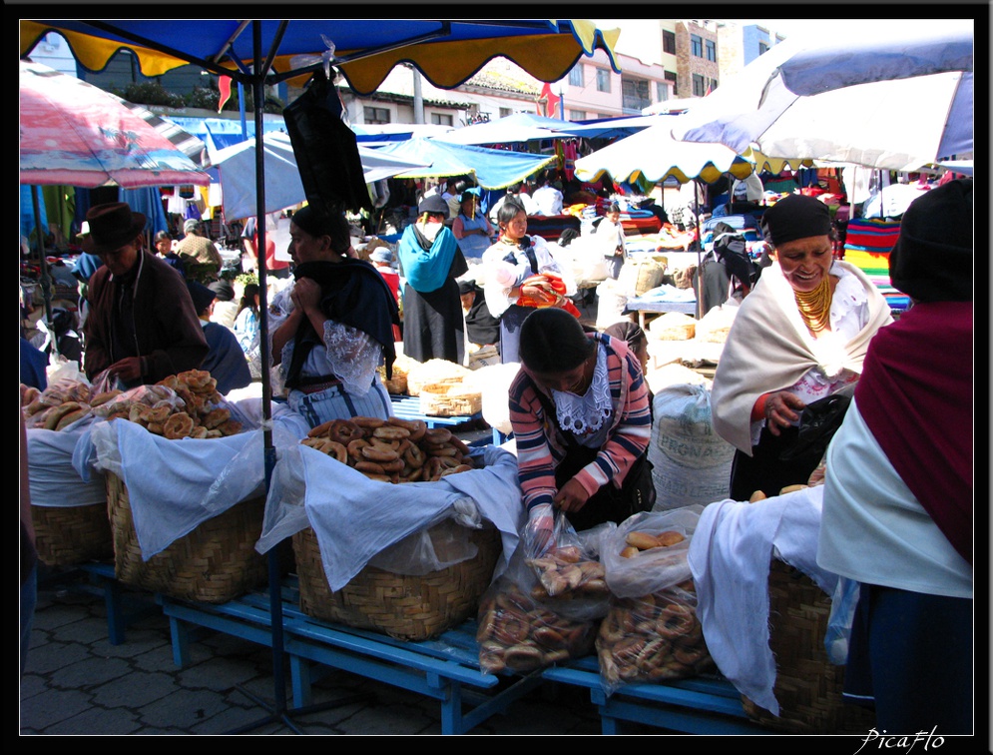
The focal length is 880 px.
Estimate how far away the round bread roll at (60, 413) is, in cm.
379.1
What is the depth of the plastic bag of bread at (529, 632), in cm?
270.3
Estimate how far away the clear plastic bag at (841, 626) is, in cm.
213.5
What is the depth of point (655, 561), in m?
2.617
